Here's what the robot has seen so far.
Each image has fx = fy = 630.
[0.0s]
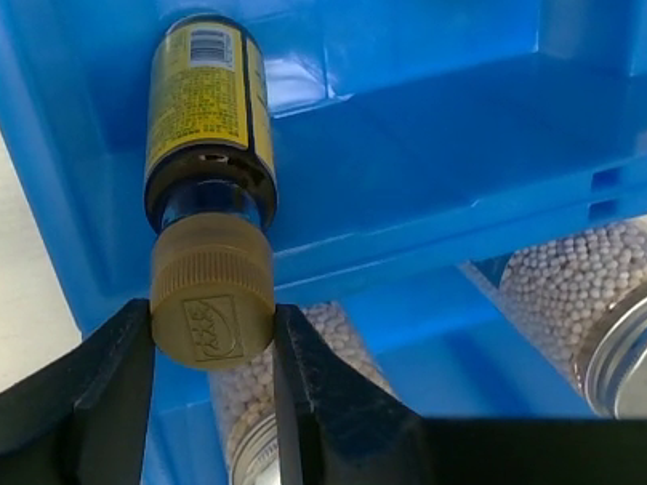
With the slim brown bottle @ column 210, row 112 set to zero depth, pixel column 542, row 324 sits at 0.047 metres.
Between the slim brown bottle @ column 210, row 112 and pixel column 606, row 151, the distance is 0.129 metres.
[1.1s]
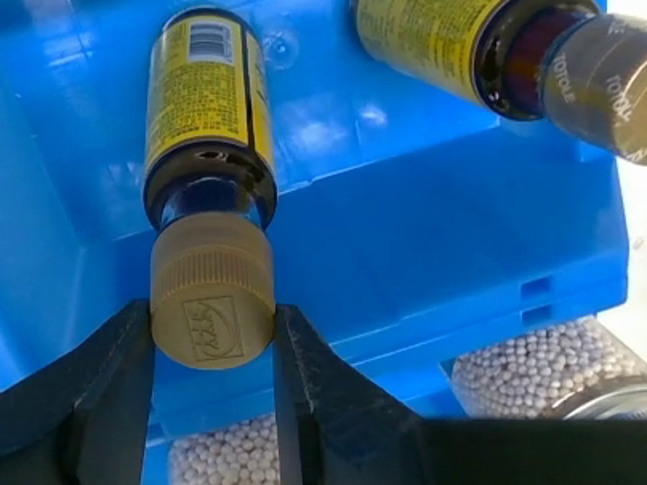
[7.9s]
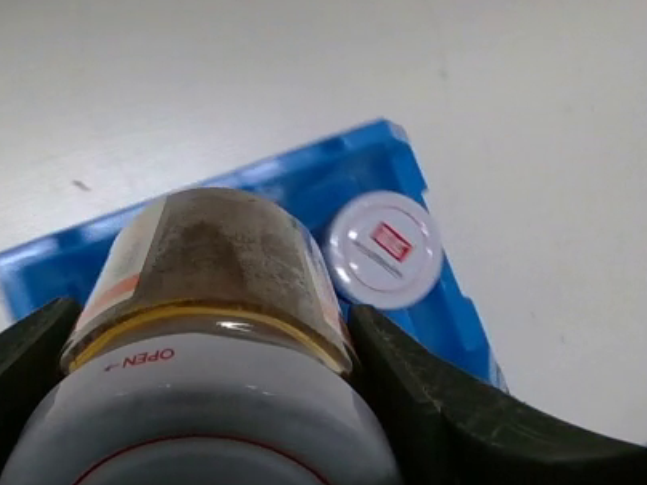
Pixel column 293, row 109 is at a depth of 0.428 metres.
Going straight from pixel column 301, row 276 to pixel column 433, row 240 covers 0.224 metres.
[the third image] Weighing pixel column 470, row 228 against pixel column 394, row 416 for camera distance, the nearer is pixel column 394, row 416.
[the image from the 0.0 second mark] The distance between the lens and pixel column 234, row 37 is 0.228 metres.
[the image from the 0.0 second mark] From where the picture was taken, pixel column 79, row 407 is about 0.082 metres away.
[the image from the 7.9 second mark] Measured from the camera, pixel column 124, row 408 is 0.078 metres away.
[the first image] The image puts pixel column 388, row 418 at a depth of 0.081 metres.
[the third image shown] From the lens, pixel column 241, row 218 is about 0.131 metres away.
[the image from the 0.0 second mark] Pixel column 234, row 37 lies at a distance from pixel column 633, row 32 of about 0.153 metres.
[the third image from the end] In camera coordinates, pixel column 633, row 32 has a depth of 0.258 metres.
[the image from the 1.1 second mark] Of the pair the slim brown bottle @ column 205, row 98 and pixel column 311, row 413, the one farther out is the slim brown bottle @ column 205, row 98.
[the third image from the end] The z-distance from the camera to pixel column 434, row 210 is 0.199 metres.
